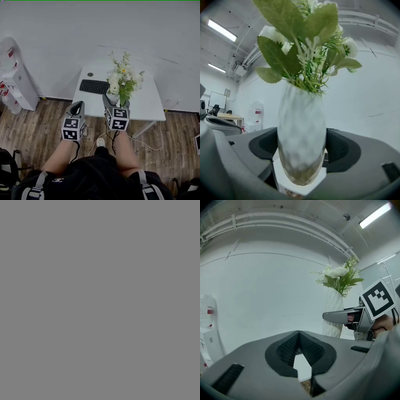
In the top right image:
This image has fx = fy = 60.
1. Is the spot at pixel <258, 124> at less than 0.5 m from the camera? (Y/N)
N
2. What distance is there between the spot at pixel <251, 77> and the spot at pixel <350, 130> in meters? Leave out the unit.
4.12
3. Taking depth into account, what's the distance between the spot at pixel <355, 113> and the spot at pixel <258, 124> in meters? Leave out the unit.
2.00
